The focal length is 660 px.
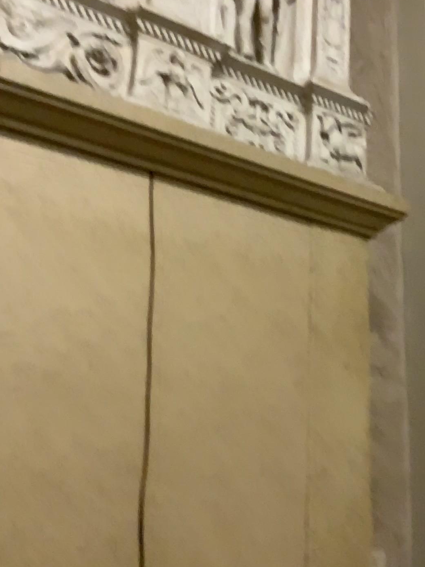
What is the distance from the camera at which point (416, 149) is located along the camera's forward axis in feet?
7.84

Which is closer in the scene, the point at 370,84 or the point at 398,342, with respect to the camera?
the point at 398,342

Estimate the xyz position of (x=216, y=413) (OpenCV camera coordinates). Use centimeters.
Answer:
(1, 31, 159)

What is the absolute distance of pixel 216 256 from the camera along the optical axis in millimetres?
1680

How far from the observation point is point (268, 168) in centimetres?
171

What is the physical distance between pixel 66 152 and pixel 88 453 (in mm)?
672

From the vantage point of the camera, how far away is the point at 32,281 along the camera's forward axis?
4.68 feet

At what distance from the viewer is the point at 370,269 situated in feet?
7.61

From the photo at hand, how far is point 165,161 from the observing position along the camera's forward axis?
1.62 m

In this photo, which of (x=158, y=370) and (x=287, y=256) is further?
(x=287, y=256)

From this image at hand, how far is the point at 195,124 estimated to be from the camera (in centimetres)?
167

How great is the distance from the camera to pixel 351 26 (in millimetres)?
2498

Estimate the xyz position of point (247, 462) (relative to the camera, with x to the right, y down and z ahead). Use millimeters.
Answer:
(86, 433, 1609)

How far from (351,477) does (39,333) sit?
0.91 metres

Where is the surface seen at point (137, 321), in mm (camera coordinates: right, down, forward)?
(-173, 87, 1533)

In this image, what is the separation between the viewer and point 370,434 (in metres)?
2.15

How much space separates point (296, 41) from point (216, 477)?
1382 mm

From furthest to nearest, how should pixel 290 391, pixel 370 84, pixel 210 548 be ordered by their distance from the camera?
1. pixel 370 84
2. pixel 290 391
3. pixel 210 548

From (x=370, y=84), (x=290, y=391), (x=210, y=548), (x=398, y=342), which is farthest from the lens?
(x=370, y=84)

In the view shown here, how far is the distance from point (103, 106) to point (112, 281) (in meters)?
0.40

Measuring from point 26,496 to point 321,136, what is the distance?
4.20ft

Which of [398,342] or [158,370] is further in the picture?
[398,342]

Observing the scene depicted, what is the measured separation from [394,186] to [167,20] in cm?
106
